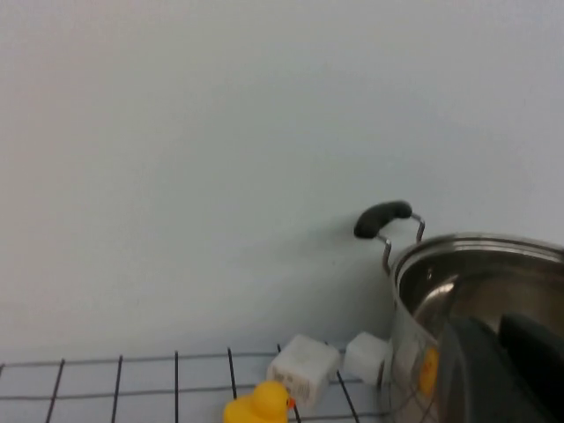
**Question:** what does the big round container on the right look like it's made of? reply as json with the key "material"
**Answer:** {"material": "metal"}

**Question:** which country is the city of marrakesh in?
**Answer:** morocco

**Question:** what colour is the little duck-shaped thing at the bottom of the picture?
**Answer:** the duck-shaped thing is yellow.

**Question:** Estimate how far from the lens the pot at pixel (x=480, y=292) is. Give it in inches.
**Answer:** Around 20 inches.

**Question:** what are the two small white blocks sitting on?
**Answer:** the tiled surface

